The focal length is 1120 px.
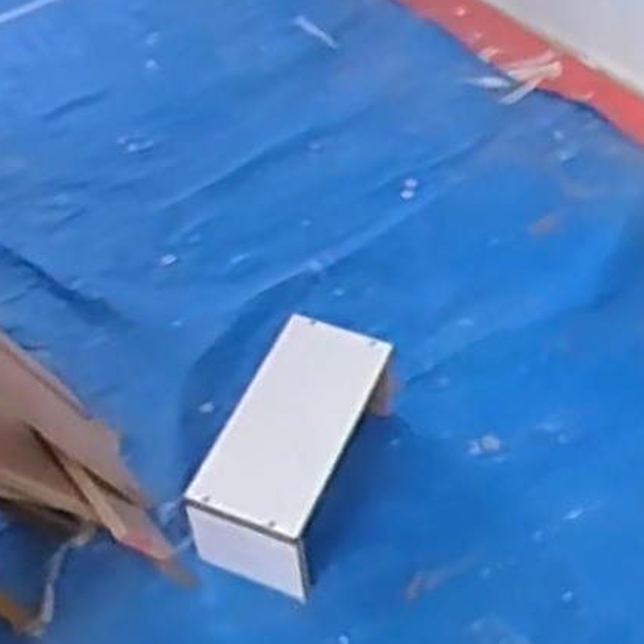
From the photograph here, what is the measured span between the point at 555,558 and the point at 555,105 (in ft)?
3.548

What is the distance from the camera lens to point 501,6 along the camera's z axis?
100.97 inches

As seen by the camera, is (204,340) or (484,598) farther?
(204,340)

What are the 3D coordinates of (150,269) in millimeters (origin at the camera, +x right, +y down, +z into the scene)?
(-334, -107, 2218)

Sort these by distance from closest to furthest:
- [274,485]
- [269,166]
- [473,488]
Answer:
1. [274,485]
2. [473,488]
3. [269,166]

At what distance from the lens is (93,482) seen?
1.689 m

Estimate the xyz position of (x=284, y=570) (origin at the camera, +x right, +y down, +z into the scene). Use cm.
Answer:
(-5.3, 35.7, 172.2)

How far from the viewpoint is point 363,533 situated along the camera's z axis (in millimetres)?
1862

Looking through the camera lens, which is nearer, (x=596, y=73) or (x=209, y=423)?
(x=209, y=423)

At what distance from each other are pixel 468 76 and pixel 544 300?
2.285ft

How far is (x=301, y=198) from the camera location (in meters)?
2.327

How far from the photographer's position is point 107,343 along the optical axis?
208.0 cm

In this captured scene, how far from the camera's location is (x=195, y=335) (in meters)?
2.062

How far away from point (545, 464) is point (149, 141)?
110.8 centimetres

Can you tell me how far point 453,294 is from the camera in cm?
210.9

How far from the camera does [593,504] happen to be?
182.4cm

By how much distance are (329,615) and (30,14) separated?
5.591ft

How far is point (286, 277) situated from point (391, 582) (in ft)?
2.170

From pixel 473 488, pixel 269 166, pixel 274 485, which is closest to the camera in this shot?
pixel 274 485

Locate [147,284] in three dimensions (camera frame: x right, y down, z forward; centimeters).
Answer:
(-33.4, -7.6, 218.1)

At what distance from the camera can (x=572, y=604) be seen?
1.742 m

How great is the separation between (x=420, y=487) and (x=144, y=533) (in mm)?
452
